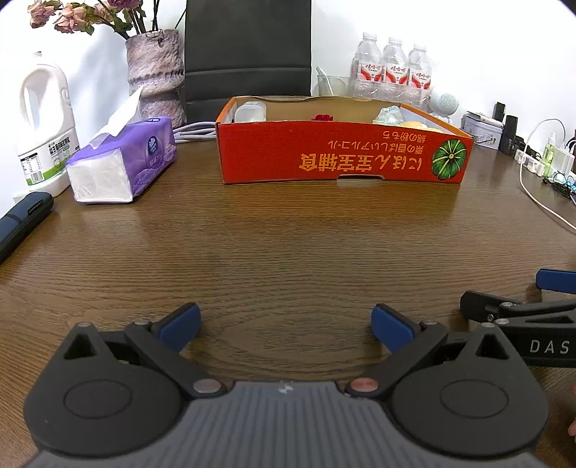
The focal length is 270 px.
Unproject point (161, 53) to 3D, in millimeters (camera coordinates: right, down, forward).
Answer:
(-254, -381, 404)

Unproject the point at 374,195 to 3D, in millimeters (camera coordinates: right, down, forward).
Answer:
(92, -49, 273)

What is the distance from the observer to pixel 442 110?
1.675 ft

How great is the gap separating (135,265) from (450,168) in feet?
1.208

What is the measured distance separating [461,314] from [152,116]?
62.1cm

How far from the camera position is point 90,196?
0.837 feet

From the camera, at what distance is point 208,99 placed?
18.30 inches

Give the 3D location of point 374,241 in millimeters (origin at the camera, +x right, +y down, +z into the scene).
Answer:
(71, 0, 213)

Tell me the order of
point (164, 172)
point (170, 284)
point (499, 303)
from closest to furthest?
1. point (499, 303)
2. point (170, 284)
3. point (164, 172)

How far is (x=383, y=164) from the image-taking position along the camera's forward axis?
289mm

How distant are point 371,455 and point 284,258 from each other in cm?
16.3

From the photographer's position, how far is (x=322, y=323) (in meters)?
0.152

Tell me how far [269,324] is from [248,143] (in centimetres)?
18.8

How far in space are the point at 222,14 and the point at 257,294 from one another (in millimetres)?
517

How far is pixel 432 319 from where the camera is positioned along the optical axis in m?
0.150

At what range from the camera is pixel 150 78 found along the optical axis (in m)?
0.425

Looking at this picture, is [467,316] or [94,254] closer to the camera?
[467,316]

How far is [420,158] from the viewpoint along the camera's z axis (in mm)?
287

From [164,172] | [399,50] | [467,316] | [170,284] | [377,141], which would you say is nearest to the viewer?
[467,316]

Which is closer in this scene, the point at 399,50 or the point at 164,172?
the point at 164,172

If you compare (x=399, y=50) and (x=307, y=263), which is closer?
(x=307, y=263)

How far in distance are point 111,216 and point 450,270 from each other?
1.079 feet

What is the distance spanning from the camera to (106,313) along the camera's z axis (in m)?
0.150
